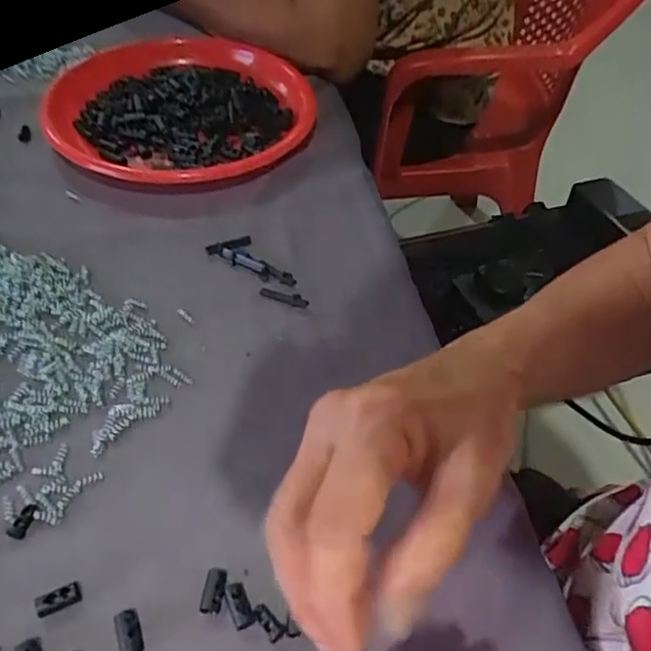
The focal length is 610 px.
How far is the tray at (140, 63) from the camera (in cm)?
53.3
